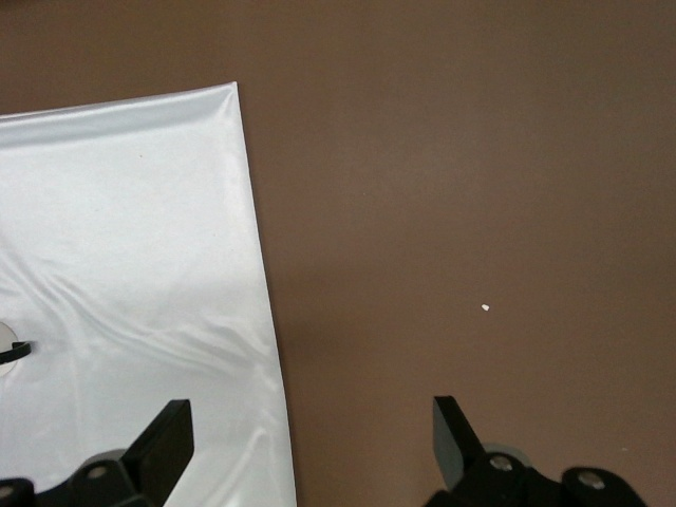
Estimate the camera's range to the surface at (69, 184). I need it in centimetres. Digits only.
56.3

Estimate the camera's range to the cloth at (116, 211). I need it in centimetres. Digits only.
56.6

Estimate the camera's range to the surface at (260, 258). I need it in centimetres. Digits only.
56.7

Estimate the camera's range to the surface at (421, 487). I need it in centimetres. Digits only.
59.5

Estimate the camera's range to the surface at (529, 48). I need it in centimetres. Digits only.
52.9

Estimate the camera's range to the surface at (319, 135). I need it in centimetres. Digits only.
54.9

